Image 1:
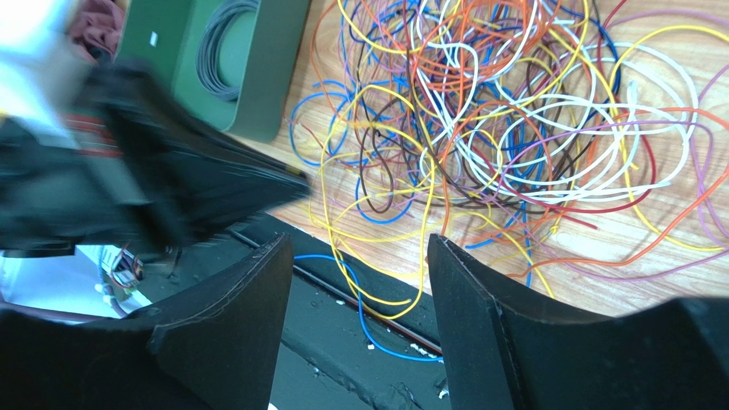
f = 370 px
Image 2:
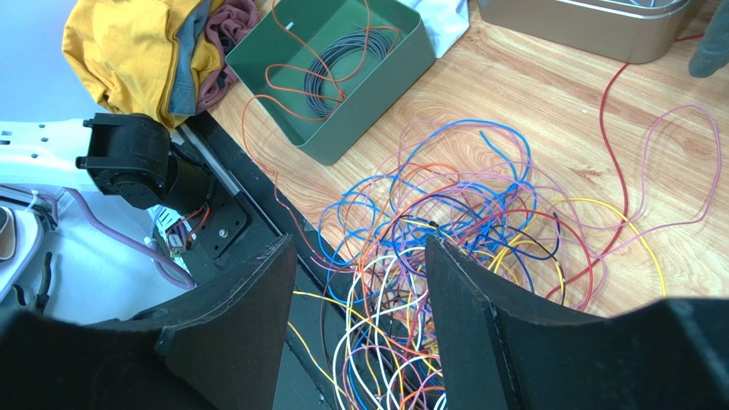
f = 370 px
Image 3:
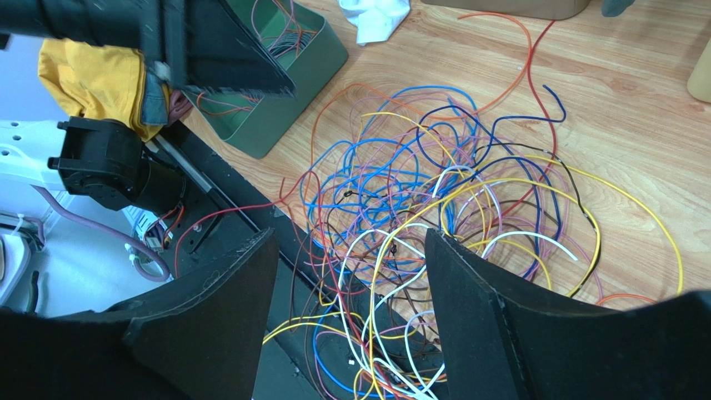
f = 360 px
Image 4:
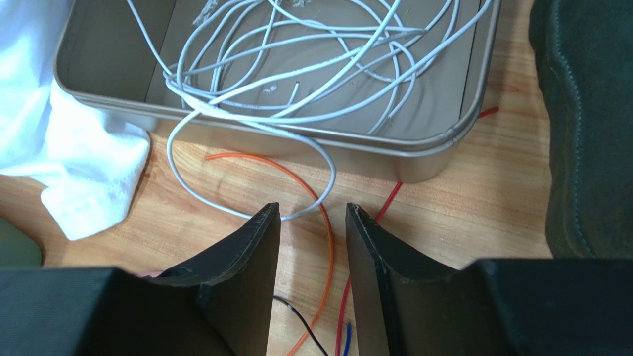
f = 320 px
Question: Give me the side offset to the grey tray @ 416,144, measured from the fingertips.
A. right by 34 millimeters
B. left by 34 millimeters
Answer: A

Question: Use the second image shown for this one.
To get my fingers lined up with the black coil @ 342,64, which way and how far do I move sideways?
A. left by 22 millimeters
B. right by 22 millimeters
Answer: A

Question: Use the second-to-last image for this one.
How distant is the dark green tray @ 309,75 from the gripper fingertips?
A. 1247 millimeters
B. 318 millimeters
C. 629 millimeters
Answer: B

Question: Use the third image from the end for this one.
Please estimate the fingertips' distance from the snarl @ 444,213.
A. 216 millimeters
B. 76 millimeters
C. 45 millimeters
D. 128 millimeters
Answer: A

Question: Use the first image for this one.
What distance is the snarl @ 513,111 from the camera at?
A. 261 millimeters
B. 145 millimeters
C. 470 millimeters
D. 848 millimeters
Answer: A

